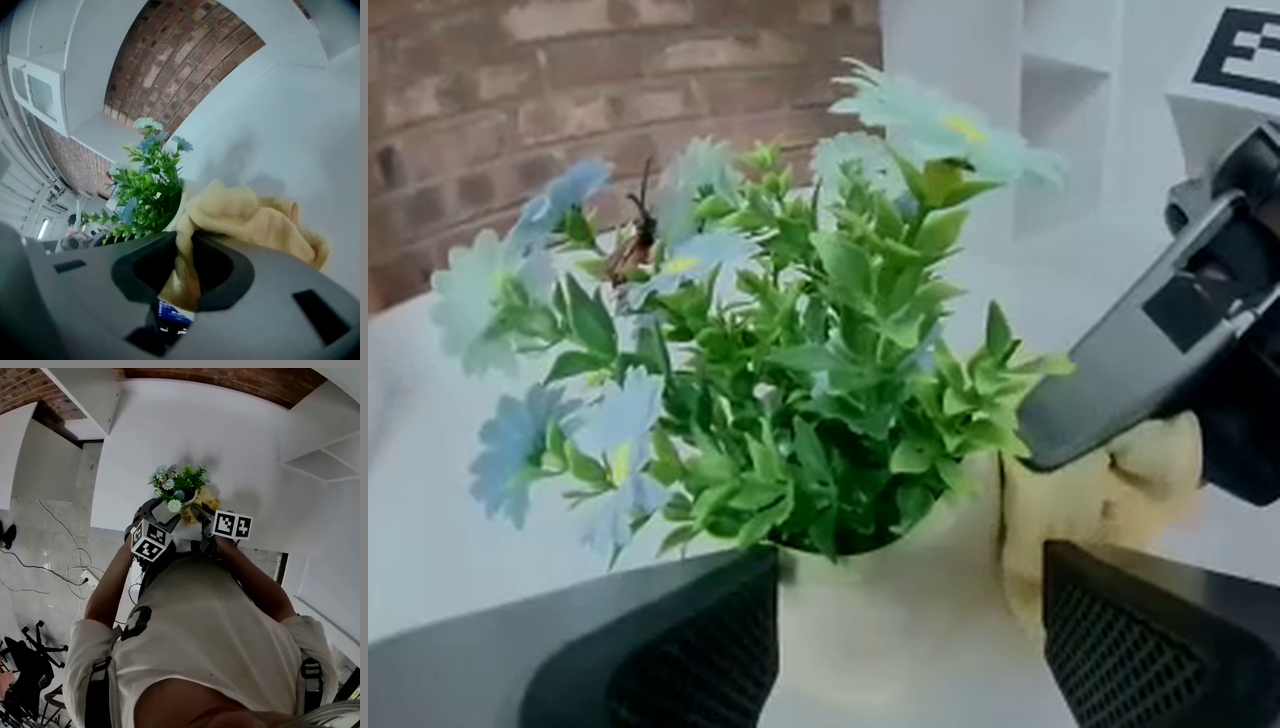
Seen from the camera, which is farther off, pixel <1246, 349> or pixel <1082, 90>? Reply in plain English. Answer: Between pixel <1246, 349> and pixel <1082, 90>, the more distant from the lens is pixel <1082, 90>.
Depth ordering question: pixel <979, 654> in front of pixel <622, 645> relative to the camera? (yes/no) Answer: no
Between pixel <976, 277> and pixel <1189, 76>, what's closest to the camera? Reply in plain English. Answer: Between pixel <1189, 76> and pixel <976, 277>, the nearer to the camera turns out to be pixel <1189, 76>.
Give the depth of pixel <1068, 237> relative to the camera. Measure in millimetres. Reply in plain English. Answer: The distance from the camera to pixel <1068, 237> is 543 millimetres.
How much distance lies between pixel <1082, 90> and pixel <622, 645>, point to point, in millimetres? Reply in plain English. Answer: Straight-line distance, pixel <1082, 90> to pixel <622, 645>: 798 millimetres.
